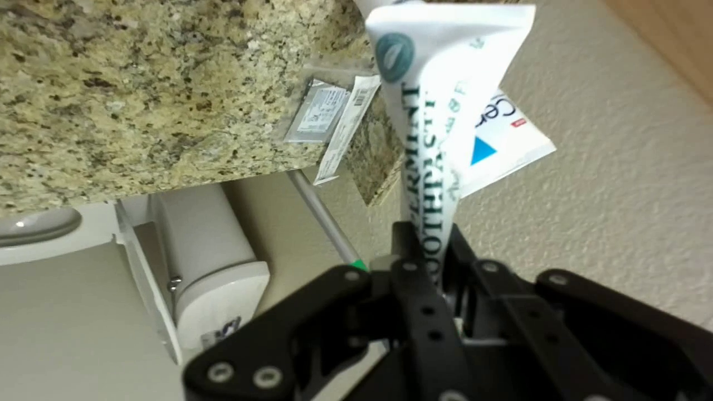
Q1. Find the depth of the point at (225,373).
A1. about 0.082 meters

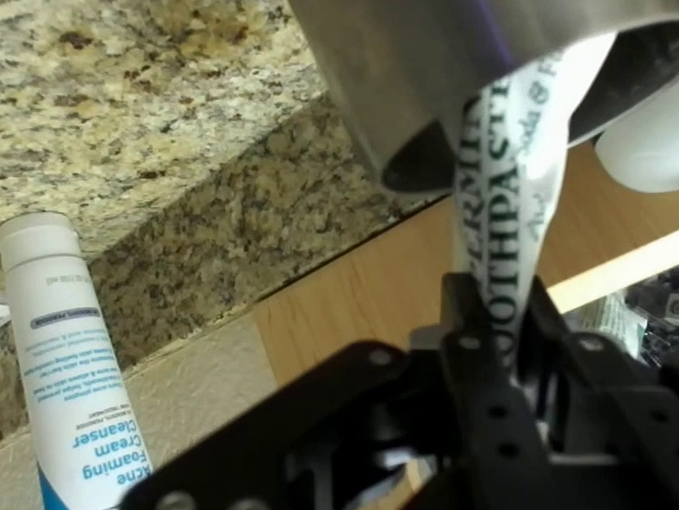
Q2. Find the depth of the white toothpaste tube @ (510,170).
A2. about 0.120 meters

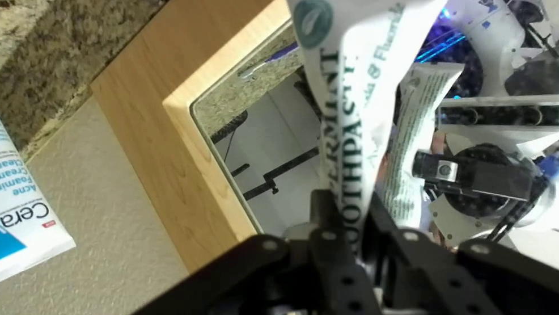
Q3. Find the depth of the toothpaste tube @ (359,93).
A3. about 0.125 meters

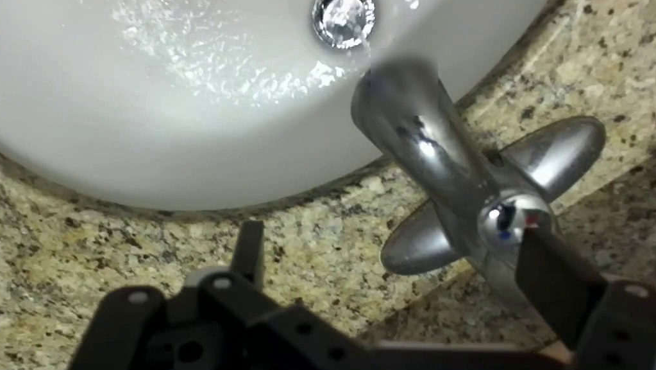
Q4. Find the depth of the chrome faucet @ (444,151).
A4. about 0.209 meters

